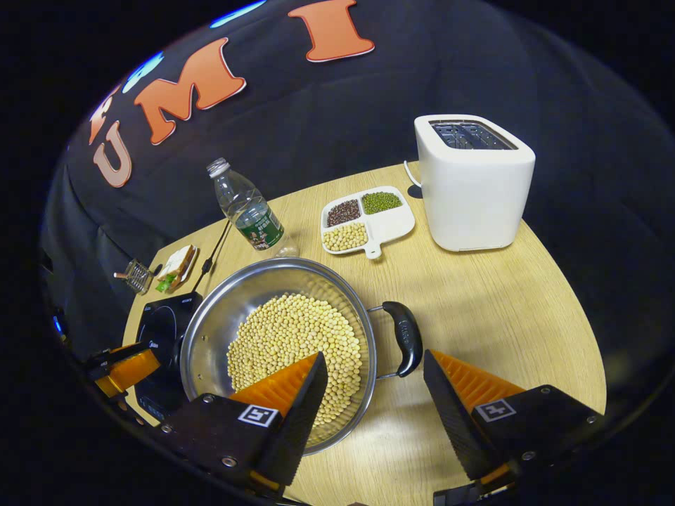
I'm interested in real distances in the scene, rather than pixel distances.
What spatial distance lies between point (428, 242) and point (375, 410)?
0.819 feet

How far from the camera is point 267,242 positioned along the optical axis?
0.32 meters

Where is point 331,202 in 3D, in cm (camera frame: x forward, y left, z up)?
(44.7, 1.3, 11.3)

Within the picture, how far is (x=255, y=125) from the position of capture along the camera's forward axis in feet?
1.61

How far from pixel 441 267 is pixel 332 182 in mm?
393

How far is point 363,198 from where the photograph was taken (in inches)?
16.81

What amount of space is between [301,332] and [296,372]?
0.15 m

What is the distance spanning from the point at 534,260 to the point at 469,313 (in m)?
0.13

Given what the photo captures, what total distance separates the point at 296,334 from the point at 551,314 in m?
0.30

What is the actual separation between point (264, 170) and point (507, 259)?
0.62 m

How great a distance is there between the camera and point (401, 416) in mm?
161

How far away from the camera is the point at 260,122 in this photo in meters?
0.48

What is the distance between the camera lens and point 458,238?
255mm

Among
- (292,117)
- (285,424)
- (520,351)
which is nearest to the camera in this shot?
(285,424)

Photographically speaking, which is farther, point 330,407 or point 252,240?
point 252,240

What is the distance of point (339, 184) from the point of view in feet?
1.76

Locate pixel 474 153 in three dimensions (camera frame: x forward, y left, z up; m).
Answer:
(0.175, -0.126, 0.113)

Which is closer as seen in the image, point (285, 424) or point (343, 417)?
point (285, 424)

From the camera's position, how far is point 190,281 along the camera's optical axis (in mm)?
458

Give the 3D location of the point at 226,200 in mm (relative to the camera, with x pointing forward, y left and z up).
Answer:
(271, 144, 80)

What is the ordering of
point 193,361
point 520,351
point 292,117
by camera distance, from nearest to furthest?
point 520,351
point 193,361
point 292,117

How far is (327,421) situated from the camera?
6.49 inches

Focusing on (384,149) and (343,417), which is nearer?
(343,417)
